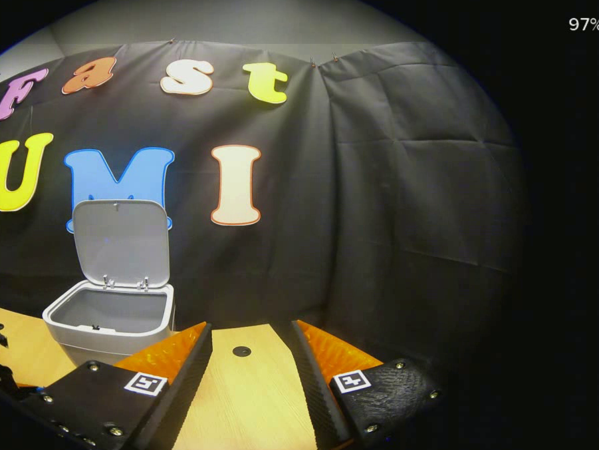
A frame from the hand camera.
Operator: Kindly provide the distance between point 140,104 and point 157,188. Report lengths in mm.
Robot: It comes to 343 millimetres.
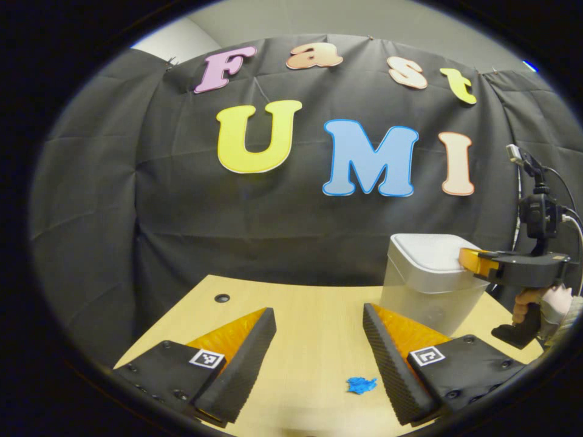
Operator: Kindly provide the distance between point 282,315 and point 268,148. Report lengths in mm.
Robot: It comes to 670 millimetres.
